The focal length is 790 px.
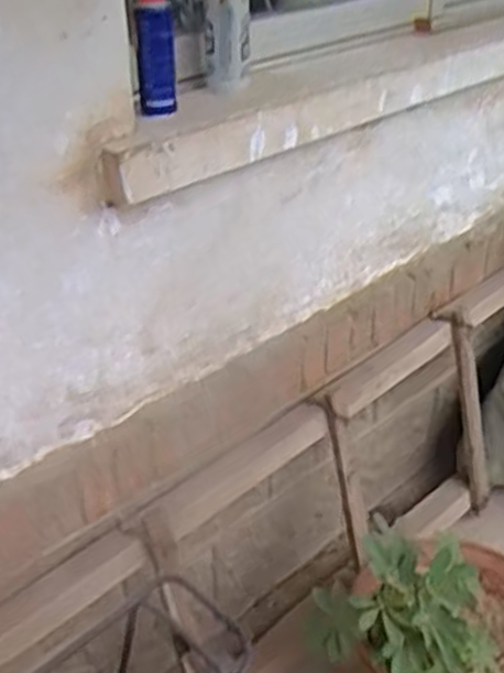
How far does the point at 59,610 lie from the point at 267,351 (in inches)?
21.29

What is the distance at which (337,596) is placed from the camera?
1.205 m

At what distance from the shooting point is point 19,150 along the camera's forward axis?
91.6 cm

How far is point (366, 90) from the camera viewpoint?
125.2cm

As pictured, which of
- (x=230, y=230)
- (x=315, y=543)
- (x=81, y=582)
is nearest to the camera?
(x=81, y=582)

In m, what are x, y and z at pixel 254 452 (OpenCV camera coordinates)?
(0.004, 0.188, 1.305)

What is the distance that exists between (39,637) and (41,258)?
0.504 metres

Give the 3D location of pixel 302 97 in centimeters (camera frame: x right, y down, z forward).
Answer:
(7.4, -35.4, 116.6)

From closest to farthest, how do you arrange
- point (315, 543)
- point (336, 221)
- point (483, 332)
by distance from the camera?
point (336, 221) < point (315, 543) < point (483, 332)

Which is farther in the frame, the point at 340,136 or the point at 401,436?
the point at 401,436

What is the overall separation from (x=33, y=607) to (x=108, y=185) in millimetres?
578

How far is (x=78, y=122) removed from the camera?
0.957 m

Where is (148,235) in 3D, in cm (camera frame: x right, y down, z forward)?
(-14.5, -14.1, 109.8)

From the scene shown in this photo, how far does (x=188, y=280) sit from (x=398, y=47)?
55.8 centimetres

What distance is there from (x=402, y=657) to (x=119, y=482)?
0.460 metres

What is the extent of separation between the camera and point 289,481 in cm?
153.6

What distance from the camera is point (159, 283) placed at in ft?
3.784

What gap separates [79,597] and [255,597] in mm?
559

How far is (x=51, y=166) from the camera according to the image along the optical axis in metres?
0.950

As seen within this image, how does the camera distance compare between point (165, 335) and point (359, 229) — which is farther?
point (359, 229)

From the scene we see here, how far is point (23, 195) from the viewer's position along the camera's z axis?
94.2 cm

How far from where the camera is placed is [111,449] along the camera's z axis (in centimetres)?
117.4

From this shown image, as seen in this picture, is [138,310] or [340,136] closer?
[138,310]
